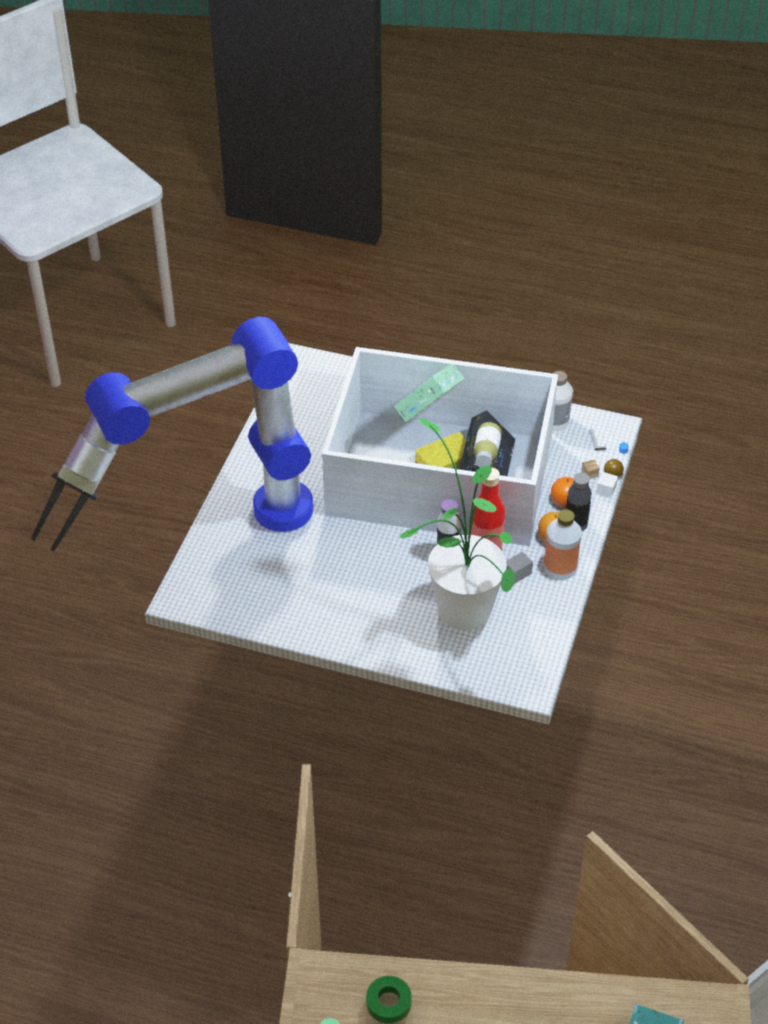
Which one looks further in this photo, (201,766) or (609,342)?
(609,342)

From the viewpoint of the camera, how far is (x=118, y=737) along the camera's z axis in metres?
3.959

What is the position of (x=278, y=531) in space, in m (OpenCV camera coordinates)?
(-0.201, 0.037, 3.340)

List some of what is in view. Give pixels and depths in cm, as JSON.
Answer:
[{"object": "block", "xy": [591, 468], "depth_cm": 342.1}]

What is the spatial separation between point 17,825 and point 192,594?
2.918 ft

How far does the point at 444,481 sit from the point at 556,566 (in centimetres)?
26.0

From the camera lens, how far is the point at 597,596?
4238mm

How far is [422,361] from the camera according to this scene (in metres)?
3.428

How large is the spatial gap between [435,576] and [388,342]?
185.9 cm

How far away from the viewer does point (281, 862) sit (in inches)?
147.15

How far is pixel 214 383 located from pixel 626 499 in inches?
66.28

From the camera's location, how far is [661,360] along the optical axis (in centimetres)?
481.1

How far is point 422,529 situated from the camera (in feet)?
10.977

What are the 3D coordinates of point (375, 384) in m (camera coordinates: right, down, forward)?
(-0.017, -0.255, 3.499)

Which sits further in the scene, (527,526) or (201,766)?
(201,766)

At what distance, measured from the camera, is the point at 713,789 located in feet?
12.665

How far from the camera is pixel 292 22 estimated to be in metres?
4.684

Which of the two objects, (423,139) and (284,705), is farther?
(423,139)
